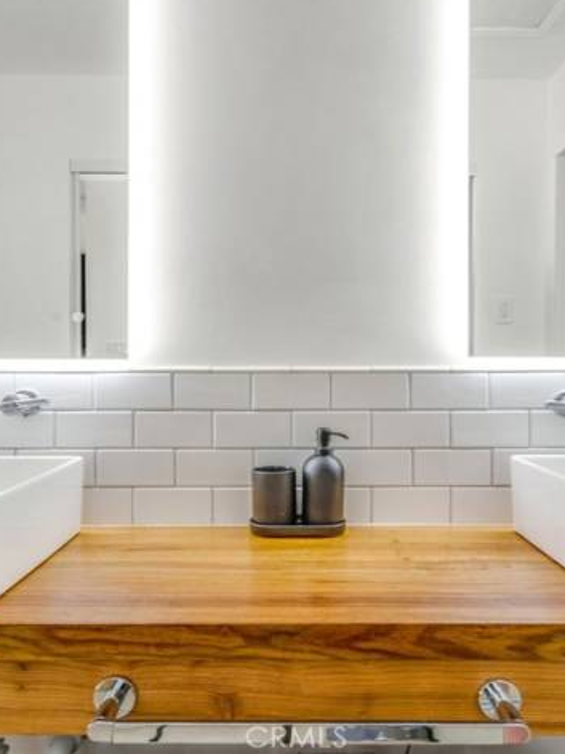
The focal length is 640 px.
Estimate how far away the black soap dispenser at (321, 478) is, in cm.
117.5
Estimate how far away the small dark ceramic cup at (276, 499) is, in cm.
117.8
